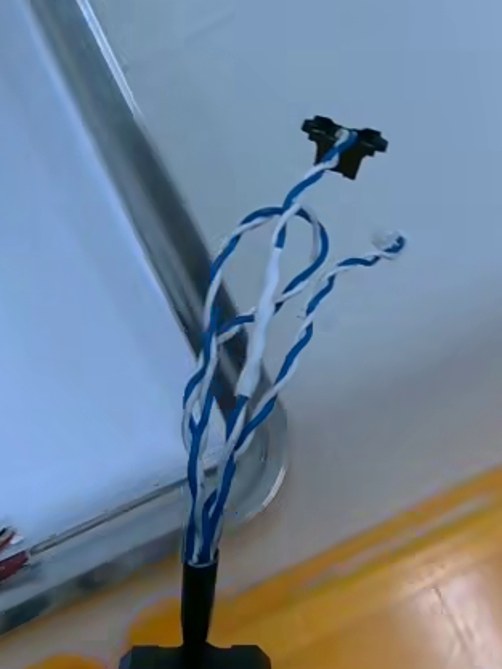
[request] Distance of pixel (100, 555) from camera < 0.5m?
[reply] yes
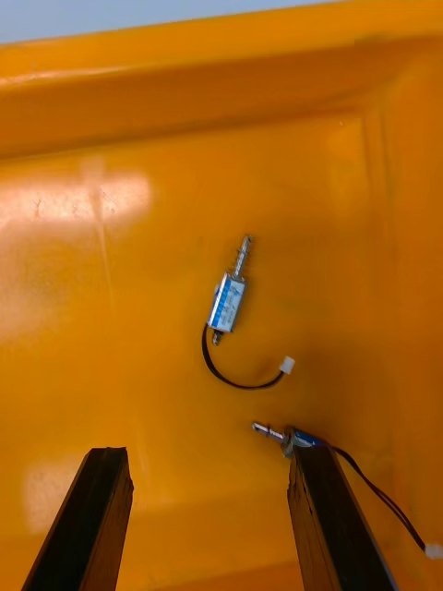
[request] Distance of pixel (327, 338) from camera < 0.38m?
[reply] yes
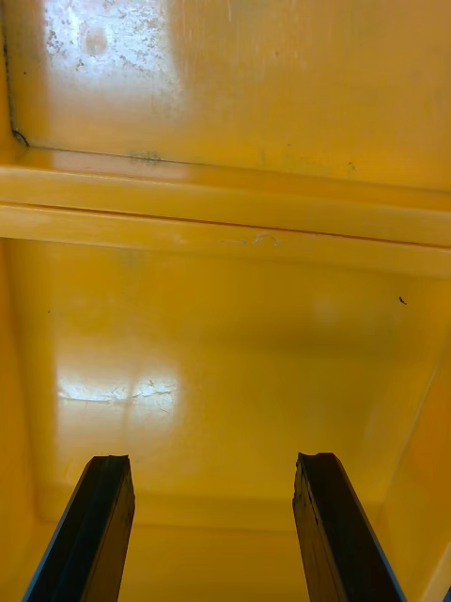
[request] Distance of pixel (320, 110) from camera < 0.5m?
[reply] yes
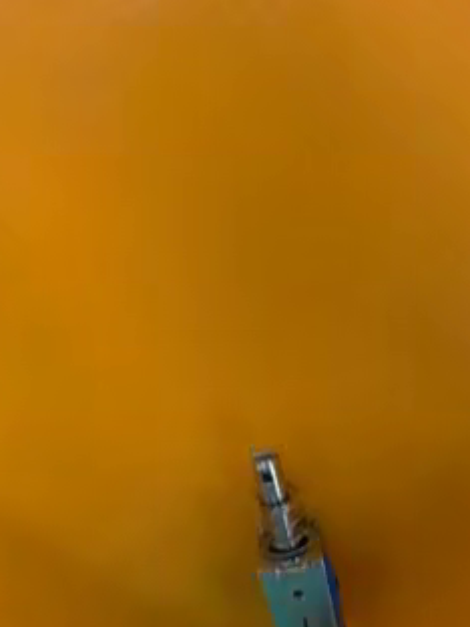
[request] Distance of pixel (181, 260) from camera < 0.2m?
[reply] yes
